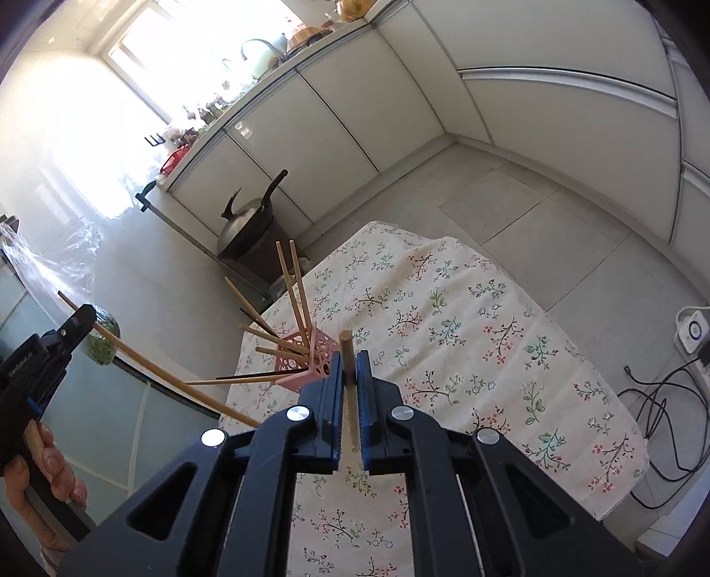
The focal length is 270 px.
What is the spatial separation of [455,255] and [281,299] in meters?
0.413

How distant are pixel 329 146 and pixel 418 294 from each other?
3.127 feet

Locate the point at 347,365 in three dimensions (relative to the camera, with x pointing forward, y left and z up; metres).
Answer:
(0.111, 0.001, -0.029)

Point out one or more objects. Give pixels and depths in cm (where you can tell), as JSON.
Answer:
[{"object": "pink holder", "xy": [301, 362], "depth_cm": 37.3}, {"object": "counter", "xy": [466, 355], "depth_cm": 30.4}, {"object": "short-looking chopstick", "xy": [349, 391]}, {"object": "long chopstick", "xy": [155, 368]}]

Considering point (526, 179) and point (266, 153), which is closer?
point (526, 179)

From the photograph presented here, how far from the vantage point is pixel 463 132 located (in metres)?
0.954

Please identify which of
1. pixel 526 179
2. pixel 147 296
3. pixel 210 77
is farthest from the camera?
pixel 210 77

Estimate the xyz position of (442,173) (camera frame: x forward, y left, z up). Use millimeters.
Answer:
(1071, -403, 525)

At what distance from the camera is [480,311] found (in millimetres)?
327

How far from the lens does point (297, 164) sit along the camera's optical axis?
1107mm

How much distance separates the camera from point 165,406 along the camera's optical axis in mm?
468

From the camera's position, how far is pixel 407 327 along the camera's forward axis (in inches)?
15.22

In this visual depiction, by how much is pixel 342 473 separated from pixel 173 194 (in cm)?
131.8

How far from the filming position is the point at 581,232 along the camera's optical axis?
51.8 cm

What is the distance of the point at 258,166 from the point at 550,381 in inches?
48.70

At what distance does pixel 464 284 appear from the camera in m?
0.366

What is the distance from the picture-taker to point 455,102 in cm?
81.2

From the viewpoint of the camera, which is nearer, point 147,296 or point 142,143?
point 147,296
